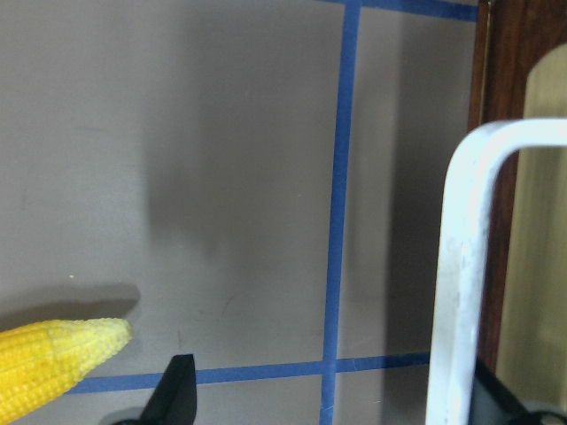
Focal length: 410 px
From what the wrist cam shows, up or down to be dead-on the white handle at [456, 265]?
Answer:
Up
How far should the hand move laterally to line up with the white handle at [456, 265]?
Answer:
Right: 4.8 centimetres
